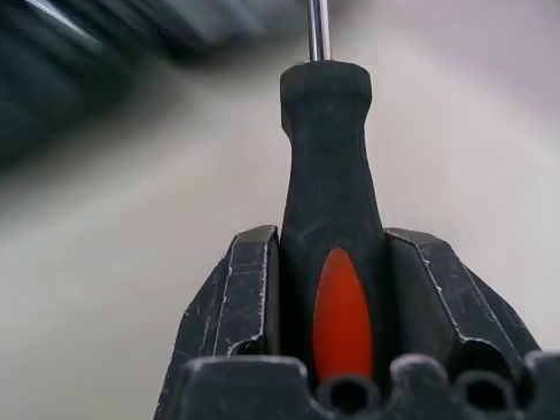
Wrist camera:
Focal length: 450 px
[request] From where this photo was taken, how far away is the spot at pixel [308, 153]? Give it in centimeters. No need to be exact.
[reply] approximately 10 cm
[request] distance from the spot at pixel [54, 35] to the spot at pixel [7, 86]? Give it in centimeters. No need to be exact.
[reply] approximately 4 cm
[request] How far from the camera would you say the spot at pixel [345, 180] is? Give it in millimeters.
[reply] approximately 98 mm
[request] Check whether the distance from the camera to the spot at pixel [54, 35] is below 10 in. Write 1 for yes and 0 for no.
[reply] 1
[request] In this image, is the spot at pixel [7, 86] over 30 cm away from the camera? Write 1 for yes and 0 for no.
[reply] 0
